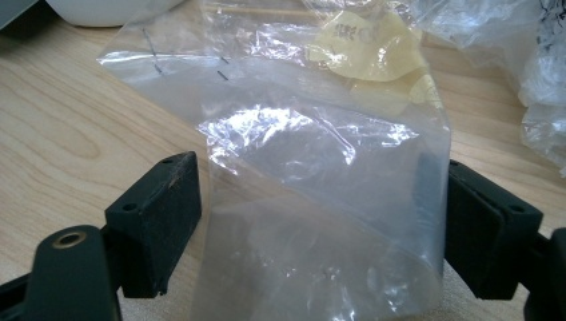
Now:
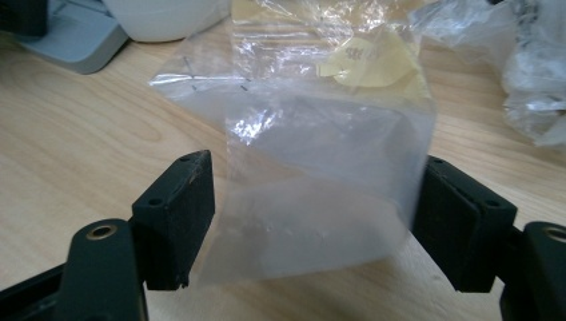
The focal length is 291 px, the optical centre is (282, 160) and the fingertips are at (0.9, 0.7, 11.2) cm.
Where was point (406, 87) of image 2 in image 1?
[412, 88]
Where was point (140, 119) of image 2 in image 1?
[73, 128]
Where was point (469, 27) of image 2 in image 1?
[485, 24]
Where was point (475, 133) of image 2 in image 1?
[486, 152]
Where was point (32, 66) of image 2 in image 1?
out of view
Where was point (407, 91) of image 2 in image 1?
[414, 94]
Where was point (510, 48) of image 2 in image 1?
[529, 51]
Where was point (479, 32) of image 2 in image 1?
[497, 31]
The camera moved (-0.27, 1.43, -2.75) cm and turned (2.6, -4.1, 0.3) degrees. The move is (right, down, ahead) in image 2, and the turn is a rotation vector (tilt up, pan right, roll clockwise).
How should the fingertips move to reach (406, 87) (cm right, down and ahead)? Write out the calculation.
In image 1: (412, 88)
Lens distortion: small
With the camera's turn undone = (412, 88) rotated by (-2.6, 4.1, -0.3) degrees = (436, 99)
Disparity in x = 436 − 406 = 30 px
Pixels from centre = 436 − 282 = 154 px
Depth = (focal length × move right − pixels from centre × move ahead) ÷ disparity = (291 × (-0.27) − 154 × (-2.75)) ÷ 30 = (-78.57 − (-423.5)) ÷ 30 = 344.93 ÷ 30 = 11.5 cm
Right of the camera = (x − centre x) × depth ÷ focal length = (406 − 282) × 11.5 ÷ 291 = 4.9 cm
Down from the camera = (y − centre y) × depth ÷ focal length = (87 − 160) × 11.5 ÷ 291 = -2.9 cm
Offset = (right, down, depth) − fingertips = (4.9, -2.9, 11.5) − (0.9, 0.7, 11.2) = (4.0, -3.6, 0.3) cm
Between the fingers? no
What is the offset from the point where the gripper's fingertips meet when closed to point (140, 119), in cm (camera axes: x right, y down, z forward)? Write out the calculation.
In image 1: (73, 128)
Lens distortion: small
With the camera's turn undone = (73, 128) rotated by (-2.6, 4.1, -0.3) degrees = (104, 143)
Disparity in x = 104 − 140 = -36 px
Pixels from centre = 104 − 282 = -178 px
Depth = (focal length × move right − pixels from centre × move ahead) ÷ disparity = (291 × (-0.27) − (-178) × (-2.75)) ÷ (-36) = (-78.57 − 489.5) ÷ (-36) = -568.07 ÷ (-36) = 15.8 cm
Right of the camera = (x − centre x) × depth ÷ focal length = (140 − 282) × 15.8 ÷ 291 = -7.7 cm
Down from the camera = (y − centre y) × depth ÷ focal length = (119 − 160) × 15.8 ÷ 291 = -2.2 cm
Offset = (right, down, depth) − fingertips = (-7.7, -2.2, 15.8) − (0.9, 0.7, 11.2) = (-8.6, -2.9, 4.6) cm
Between the fingers? no
